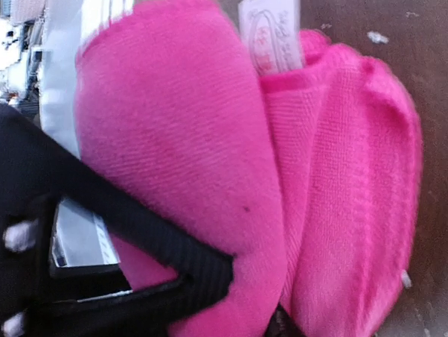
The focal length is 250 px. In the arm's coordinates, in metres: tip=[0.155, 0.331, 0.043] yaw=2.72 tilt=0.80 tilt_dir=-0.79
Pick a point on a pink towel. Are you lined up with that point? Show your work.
Pink towel: at (289, 171)
Spot straight below the gripper: (266, 276)
Offset right in the image ≈ 0.019 m
Offset up in the image ≈ 0.057 m
Image right, in the arm's axes = (cos(yaw), sin(yaw)) = (cos(2.72), sin(2.72)) = (-0.912, 0.409)
Image up, in the arm's axes = (-sin(yaw), cos(yaw)) = (-0.409, -0.912)
Move = offset right * image right + offset up * image up = 0.019 * (-0.912, 0.409) + 0.057 * (-0.409, -0.912) = (-0.041, -0.044) m
Goal = tip + move = (0.155, 0.331) + (-0.041, -0.044) = (0.114, 0.287) m
Distance to move = sqrt((-0.041)^2 + (-0.044)^2) = 0.060 m
Lined up (within 0.02 m)? 0.060 >= 0.02, so no
